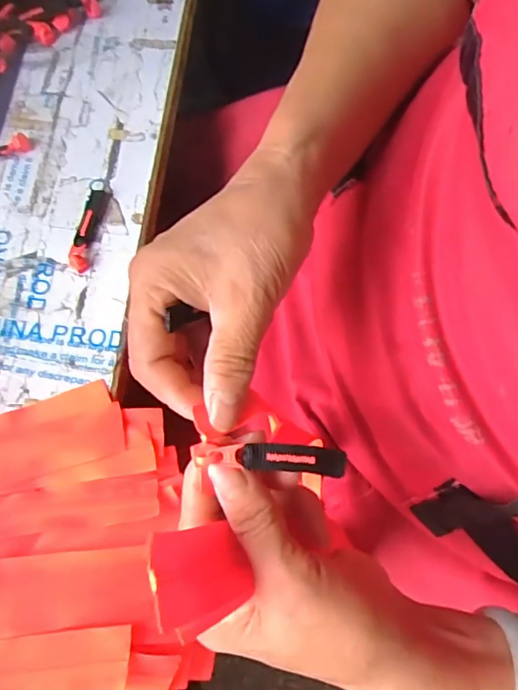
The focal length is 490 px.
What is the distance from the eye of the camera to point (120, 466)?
0.308m

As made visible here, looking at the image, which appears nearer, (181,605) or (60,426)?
(181,605)

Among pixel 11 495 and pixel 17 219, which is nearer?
pixel 11 495

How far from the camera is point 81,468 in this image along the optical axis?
30.2 cm

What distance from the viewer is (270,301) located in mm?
211

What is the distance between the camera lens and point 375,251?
0.281 metres

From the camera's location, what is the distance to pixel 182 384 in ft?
0.715

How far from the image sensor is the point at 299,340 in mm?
343

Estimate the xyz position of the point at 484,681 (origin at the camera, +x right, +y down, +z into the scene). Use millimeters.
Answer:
(98, 146, 210)

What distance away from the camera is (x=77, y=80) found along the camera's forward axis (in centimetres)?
40.0

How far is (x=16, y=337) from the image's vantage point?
33.6 centimetres

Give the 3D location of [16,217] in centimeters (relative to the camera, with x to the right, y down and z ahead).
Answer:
(-18.2, -9.5, 36.3)

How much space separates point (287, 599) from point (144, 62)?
1.355ft

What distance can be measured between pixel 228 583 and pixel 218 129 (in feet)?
1.270

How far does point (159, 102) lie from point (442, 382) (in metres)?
0.311

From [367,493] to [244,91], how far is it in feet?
2.099

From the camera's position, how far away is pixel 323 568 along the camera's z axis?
0.637 ft

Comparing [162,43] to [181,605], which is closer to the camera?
[181,605]

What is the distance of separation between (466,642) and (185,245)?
0.223 m

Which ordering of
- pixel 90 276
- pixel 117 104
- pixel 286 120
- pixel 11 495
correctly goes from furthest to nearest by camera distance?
1. pixel 117 104
2. pixel 90 276
3. pixel 11 495
4. pixel 286 120

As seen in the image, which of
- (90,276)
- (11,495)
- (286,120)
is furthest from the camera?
(90,276)

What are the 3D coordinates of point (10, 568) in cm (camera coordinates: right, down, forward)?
(-13.3, 12.0, 26.0)
